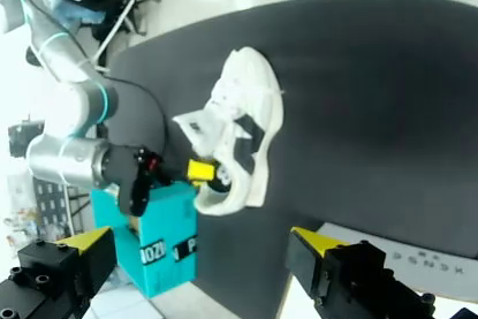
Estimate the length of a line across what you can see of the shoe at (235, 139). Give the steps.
Physical size ≈ 23.1 cm
Edges: (220, 79), (252, 205)
Size in the image = √((252 − 220)² + (205 − 79)²) = 130 px
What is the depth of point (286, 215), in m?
0.40
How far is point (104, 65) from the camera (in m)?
3.05
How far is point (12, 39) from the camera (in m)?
2.13
